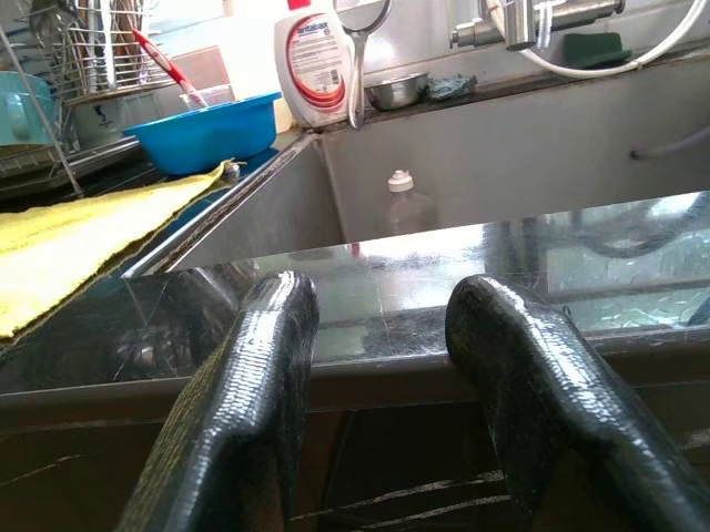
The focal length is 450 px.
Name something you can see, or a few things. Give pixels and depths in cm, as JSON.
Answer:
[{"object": "white detergent bottle", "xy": [316, 65], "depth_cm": 54.5}]

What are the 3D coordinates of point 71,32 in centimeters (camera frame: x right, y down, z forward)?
(-29.9, -23.6, 46.2)

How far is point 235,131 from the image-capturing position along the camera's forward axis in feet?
1.456

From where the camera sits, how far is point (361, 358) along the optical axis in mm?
117

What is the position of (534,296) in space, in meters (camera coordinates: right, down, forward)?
(0.030, 0.006, 0.077)

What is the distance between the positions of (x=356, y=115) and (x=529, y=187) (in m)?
0.238

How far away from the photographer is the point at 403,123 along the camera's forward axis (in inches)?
21.90

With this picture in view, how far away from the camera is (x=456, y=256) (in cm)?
16.0

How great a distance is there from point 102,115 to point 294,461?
2.062ft

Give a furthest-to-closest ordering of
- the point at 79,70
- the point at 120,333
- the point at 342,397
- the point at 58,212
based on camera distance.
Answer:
the point at 79,70, the point at 58,212, the point at 120,333, the point at 342,397

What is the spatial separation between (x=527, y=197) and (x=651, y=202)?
0.433 meters

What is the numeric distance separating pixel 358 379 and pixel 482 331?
4.2 centimetres

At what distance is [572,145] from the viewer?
0.543 metres

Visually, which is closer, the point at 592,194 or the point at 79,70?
the point at 79,70

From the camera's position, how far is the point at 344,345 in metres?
0.123

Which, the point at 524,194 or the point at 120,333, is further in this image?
the point at 524,194

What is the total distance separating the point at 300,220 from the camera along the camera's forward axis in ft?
1.526

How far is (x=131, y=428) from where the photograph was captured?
0.453ft
